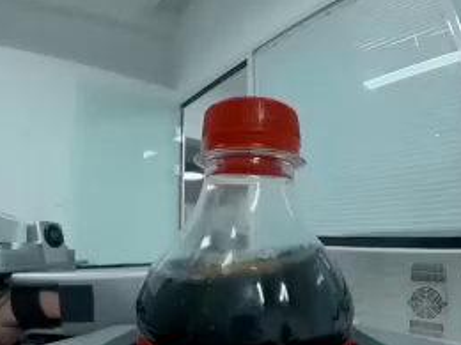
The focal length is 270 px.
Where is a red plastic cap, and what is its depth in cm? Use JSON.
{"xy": [252, 122], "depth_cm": 8.3}
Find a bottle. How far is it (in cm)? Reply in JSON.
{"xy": [245, 310], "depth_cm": 6.7}
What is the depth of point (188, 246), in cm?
8.1
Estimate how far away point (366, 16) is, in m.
1.02
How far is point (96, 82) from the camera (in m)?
1.84
